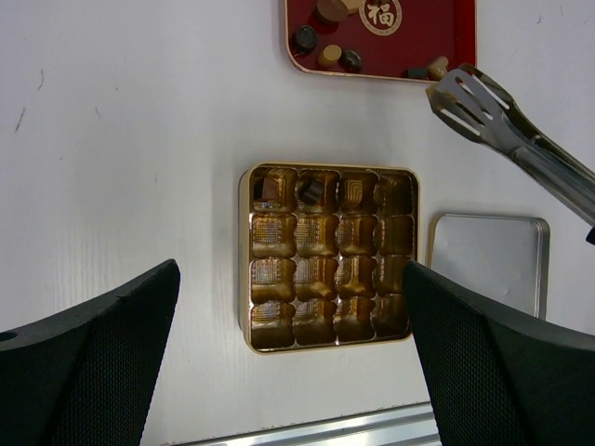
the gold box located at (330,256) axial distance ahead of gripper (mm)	143
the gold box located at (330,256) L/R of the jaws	right
